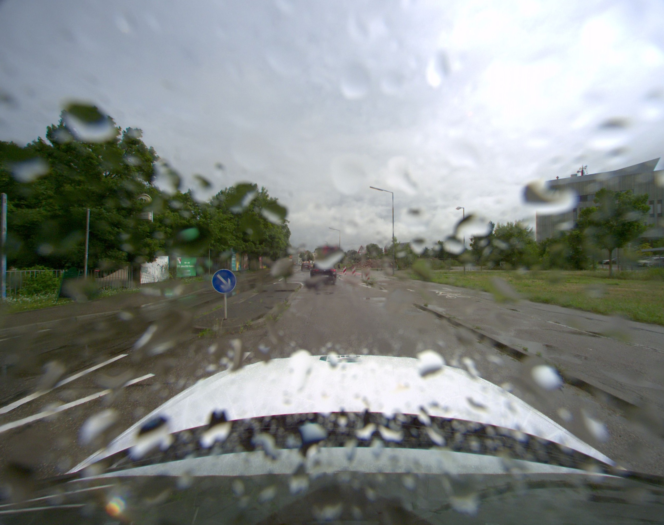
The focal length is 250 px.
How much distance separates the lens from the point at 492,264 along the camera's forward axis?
46.0 meters

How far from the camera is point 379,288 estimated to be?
1387 cm

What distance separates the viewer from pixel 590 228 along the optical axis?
19.9 meters

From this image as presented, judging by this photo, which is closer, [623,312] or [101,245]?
[623,312]

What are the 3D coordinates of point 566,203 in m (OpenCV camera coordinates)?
(66.39, -16.38, 71.78)

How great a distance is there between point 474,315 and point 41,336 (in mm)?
10364

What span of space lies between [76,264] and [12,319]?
573 cm

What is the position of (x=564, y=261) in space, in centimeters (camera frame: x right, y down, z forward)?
(3490, 2, 3811)

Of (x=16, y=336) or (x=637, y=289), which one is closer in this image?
(x=16, y=336)

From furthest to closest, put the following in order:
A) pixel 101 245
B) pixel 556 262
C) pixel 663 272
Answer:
pixel 556 262 → pixel 663 272 → pixel 101 245

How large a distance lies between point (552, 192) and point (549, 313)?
301 feet

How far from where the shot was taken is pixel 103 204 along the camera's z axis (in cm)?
1233

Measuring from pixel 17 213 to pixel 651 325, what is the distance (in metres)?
20.9

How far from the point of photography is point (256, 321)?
242 inches

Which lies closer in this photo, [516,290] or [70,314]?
[70,314]

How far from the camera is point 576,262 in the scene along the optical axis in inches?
1450

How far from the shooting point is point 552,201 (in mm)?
73540

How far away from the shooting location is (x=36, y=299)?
914cm

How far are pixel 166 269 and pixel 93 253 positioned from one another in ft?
16.7

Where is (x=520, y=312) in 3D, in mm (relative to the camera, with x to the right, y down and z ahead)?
(4867, 1333, 6585)

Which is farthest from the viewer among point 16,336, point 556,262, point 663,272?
point 556,262

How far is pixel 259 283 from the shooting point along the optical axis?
643 cm

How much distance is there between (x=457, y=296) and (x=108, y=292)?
52.3 ft
